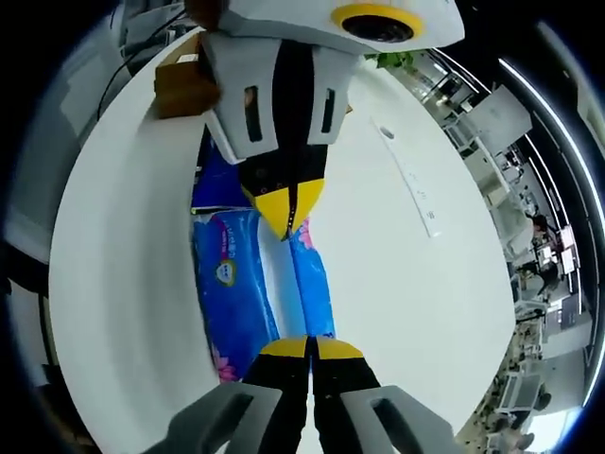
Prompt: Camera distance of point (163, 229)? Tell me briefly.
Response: The scene depth at point (163, 229) is 15.1 centimeters.

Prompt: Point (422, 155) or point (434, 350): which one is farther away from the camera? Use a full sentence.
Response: In terms of distance to the camera, between point (422, 155) and point (434, 350) the larger belongs to point (422, 155).

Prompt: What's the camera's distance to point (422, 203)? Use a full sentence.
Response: Relative to the camera, point (422, 203) sits at a depth of 32.8 centimeters.

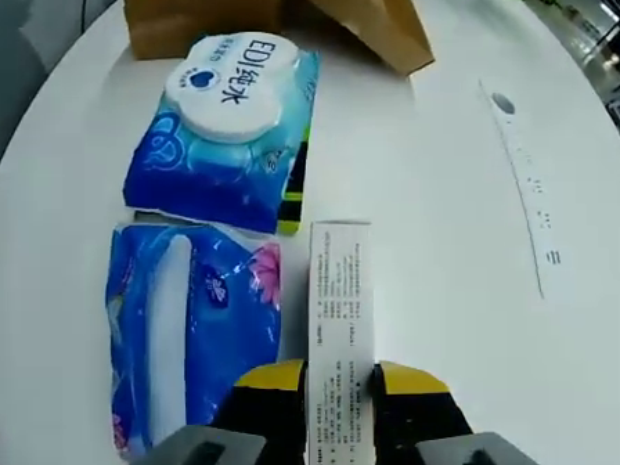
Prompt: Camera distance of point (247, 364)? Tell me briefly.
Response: The scene depth at point (247, 364) is 11.7 centimeters.

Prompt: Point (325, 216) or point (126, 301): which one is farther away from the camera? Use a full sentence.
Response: In terms of distance to the camera, between point (325, 216) and point (126, 301) the larger belongs to point (325, 216).

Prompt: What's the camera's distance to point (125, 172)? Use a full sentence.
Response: Relative to the camera, point (125, 172) sits at a depth of 19.2 centimeters.

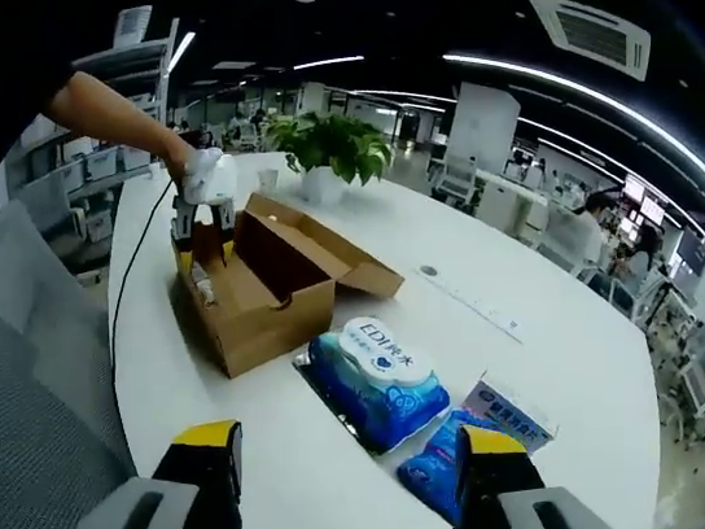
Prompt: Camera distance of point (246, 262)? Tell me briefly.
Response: The scene depth at point (246, 262) is 49.8 centimeters.

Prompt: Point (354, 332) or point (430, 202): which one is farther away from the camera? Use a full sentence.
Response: In terms of distance to the camera, between point (354, 332) and point (430, 202) the larger belongs to point (430, 202).

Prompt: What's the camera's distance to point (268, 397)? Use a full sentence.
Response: Relative to the camera, point (268, 397) sits at a depth of 26.9 centimeters.

